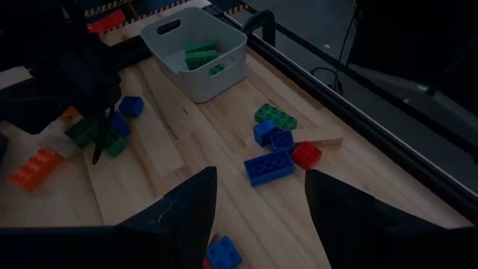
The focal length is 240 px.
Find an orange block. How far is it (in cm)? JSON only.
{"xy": [35, 170], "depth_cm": 37.0}
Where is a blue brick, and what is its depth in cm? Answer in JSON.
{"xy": [271, 167], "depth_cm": 33.7}
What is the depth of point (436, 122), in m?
1.39
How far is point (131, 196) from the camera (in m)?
0.35
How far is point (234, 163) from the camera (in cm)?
37.2
